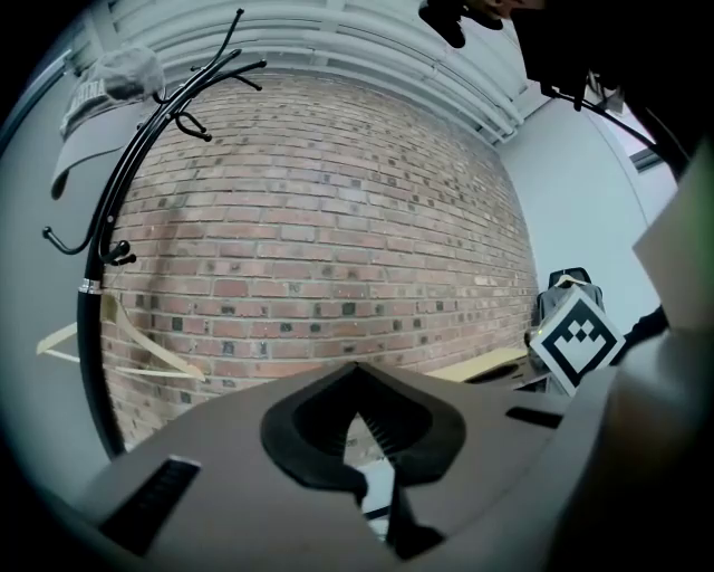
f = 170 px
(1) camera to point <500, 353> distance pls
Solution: 60.6 cm.
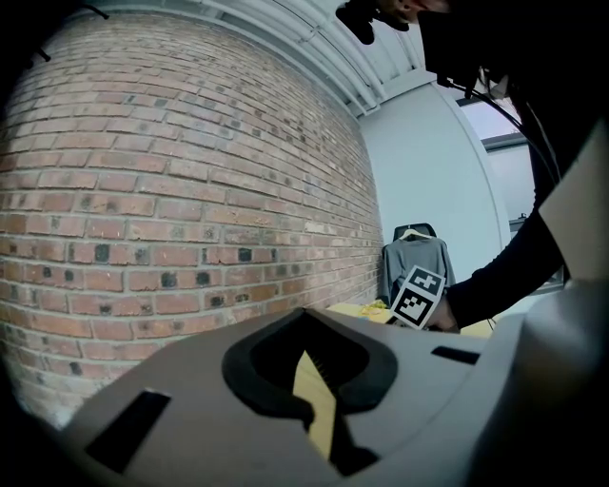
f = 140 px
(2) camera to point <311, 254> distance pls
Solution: 59.7 cm.
